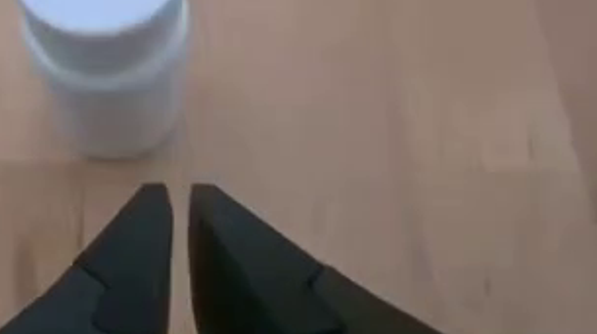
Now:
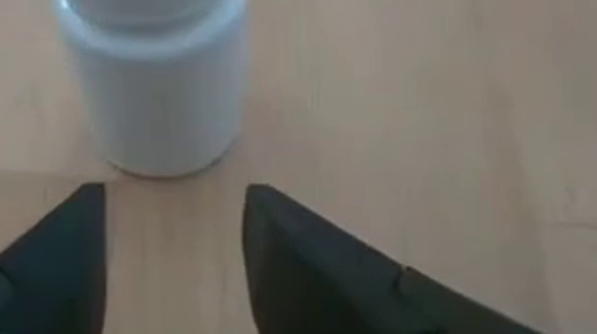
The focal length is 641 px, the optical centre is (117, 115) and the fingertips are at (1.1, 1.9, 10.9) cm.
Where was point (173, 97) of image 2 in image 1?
[130, 111]
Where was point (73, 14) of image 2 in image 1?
[45, 57]
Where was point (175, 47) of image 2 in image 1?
[132, 81]
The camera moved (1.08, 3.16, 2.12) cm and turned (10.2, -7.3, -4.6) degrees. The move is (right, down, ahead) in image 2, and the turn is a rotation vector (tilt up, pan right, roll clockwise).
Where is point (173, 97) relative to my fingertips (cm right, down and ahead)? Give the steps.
Same point in image 1: (130, 111)
Lens distortion: small
Corrected for the turn = (130, 111) rotated by (-10.2, 7.3, 4.6) degrees = (209, 231)
Parallax in y = 231 − 97 = 134 px
Pixels from centre = 231 − 115 = 116 px
Depth = (focal length × move down − pixels from centre × move ahead) ÷ parallax = (641 × 3.16 − 116 × 2.12) ÷ 134 = (2025.56 − 245.92) ÷ 134 = 1779.64 ÷ 134 = 13.3 cm
Right of the camera = (x − centre x) × depth ÷ focal length = (173 − 117) × 13.3 ÷ 641 = 1.2 cm
Down from the camera = (y − centre y) × depth ÷ focal length = (97 − 115) × 13.3 ÷ 641 = -0.4 cm
Offset = (right, down, depth) − fingertips = (1.2, -0.4, 13.3) − (1.1, 1.9, 10.9) = (0.1, -2.3, 2.4) cm
Would the fingertips close on that exact spot? no
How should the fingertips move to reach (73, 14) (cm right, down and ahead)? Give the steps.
Same point in image 1: (45, 57)
Lens distortion: small
Corrected for the turn = (45, 57) rotated by (-10.2, 7.3, 4.6) degrees = (127, 169)
Parallax in y = 169 − 14 = 155 px
Pixels from centre = 169 − 115 = 54 px
Depth = (focal length × move down − pixels from centre × move ahead) ÷ parallax = (641 × 3.16 − 54 × 2.12) ÷ 155 = (2025.56 − 114.48) ÷ 155 = 1911.08 ÷ 155 = 12.3 cm
Right of the camera = (x − centre x) × depth ÷ focal length = (73 − 117) × 12.3 ÷ 641 = -0.8 cm
Down from the camera = (y − centre y) × depth ÷ focal length = (14 − 115) × 12.3 ÷ 641 = -1.9 cm
Offset = (right, down, depth) − fingertips = (-0.8, -1.9, 12.3) − (1.1, 1.9, 10.9) = (-1.9, -3.8, 1.4) cm
Would the fingertips close on that exact spot? no
